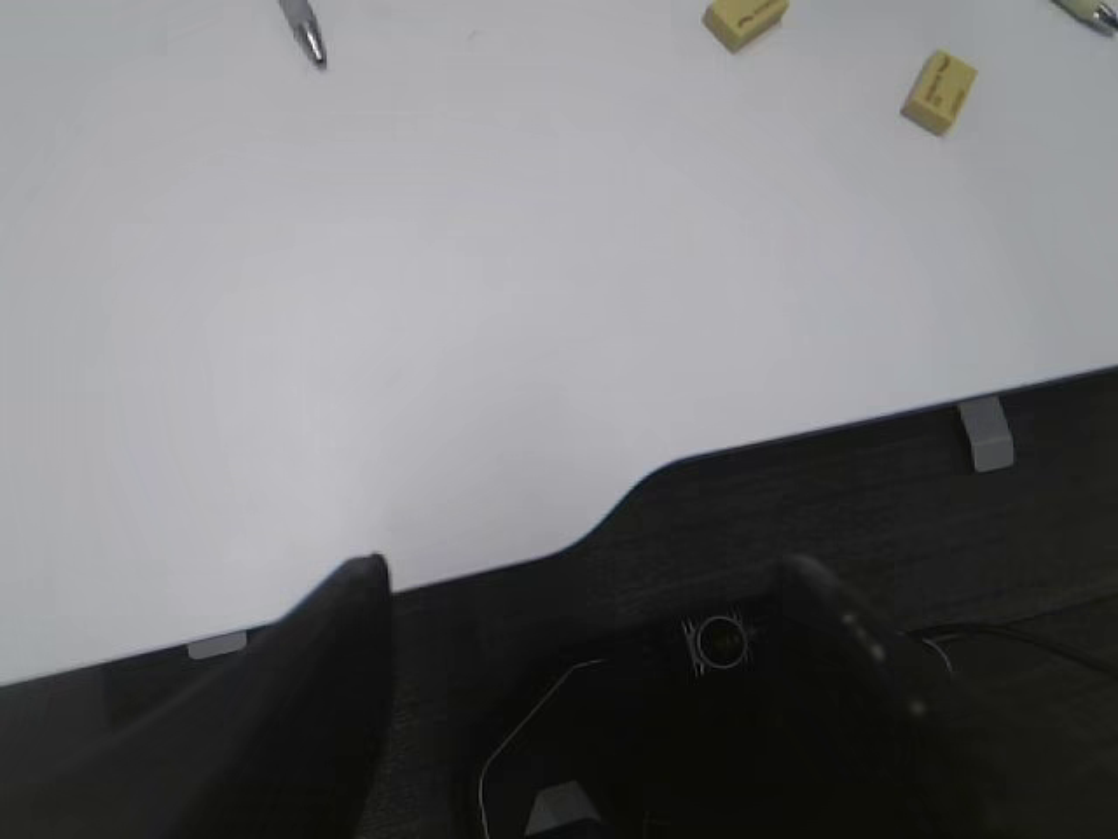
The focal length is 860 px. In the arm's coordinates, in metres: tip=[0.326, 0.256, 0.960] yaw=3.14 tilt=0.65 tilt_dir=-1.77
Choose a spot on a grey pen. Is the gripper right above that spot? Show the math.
Grey pen: at (311, 34)
Spot straight below the gripper: (445, 627)
Gap right in the picture ≈ -0.077 m
Gap up in the picture ≈ 0.230 m
Picture right, in the arm's axes = (cos(yaw), sin(yaw)) = (cos(3.14), sin(3.14)) = (-1.000, 0.002)
Picture up, in the arm's axes = (-sin(yaw), cos(yaw)) = (-0.002, -1.000)
Move = gap right × picture right + gap up × picture up = -0.077 × (-1.000, 0.002) + 0.230 × (-0.002, -1.000) = (0.077, -0.230) m
Target = tip + move = (0.326, 0.256) + (0.077, -0.230) = (0.403, 0.026) m
Distance to move = √(0.077² + (-0.230)²) = 0.243 m
Lined up (within 0.02 m)? 0.243 ≥ 0.02, so no
